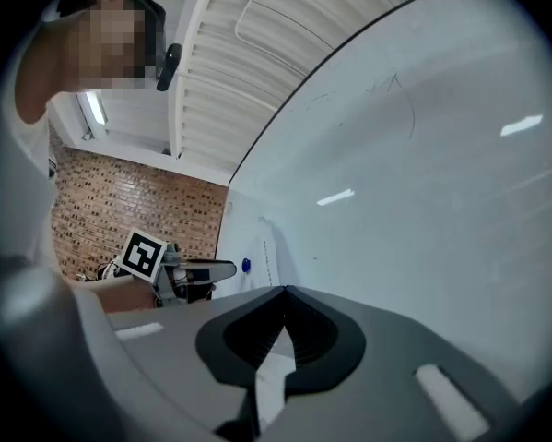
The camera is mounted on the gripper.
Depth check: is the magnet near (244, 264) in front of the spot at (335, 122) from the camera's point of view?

no

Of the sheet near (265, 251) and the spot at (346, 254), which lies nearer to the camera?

the spot at (346, 254)

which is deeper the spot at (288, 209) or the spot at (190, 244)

the spot at (190, 244)

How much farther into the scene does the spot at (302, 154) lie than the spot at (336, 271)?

8.8cm

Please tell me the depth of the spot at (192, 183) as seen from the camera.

183.5cm

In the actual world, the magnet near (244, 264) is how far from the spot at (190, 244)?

179.2cm

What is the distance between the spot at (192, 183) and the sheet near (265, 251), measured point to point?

209.3cm

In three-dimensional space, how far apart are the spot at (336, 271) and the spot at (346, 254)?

1.8cm

